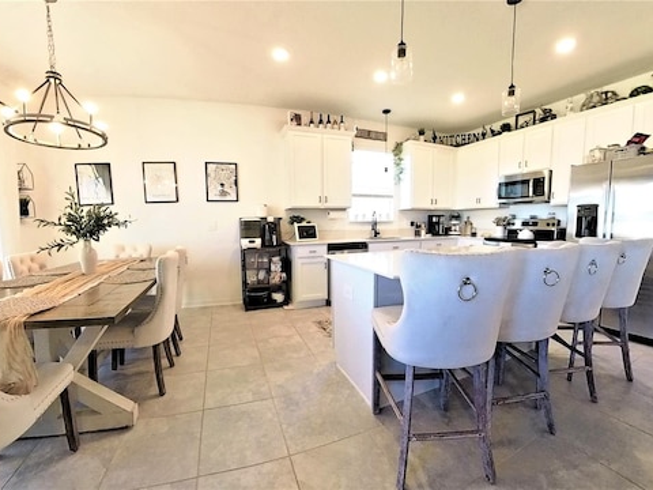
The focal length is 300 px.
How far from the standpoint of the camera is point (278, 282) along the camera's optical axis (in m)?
4.01

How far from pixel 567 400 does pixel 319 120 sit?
3958 millimetres

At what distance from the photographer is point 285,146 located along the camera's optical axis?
414 cm

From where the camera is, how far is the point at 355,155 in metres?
4.79

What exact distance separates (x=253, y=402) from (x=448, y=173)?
465 cm

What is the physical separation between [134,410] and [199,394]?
408mm

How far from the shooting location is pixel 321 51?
109 inches

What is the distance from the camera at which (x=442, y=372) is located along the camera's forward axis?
6.22ft

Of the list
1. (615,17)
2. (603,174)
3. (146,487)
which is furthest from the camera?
(603,174)

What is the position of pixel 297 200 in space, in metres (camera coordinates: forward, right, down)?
(4.13, -0.44, -0.62)

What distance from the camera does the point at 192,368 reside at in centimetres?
234

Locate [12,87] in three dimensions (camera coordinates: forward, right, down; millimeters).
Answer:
(3073, -3512, -1754)

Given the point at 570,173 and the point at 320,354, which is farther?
the point at 570,173

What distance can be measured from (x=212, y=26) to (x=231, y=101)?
159 centimetres

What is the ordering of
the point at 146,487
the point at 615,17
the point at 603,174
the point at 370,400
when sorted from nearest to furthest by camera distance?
the point at 146,487
the point at 370,400
the point at 615,17
the point at 603,174

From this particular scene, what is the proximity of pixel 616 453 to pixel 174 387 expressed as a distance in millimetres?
2569

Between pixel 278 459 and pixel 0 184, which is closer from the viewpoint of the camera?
pixel 278 459

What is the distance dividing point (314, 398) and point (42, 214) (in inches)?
156

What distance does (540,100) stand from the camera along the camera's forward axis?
4.11 metres

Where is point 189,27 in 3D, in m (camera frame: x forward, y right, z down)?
(2.36, -1.13, -1.78)

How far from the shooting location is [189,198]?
390 cm

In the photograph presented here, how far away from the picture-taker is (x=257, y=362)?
245 centimetres

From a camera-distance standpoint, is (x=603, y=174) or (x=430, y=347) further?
(x=603, y=174)
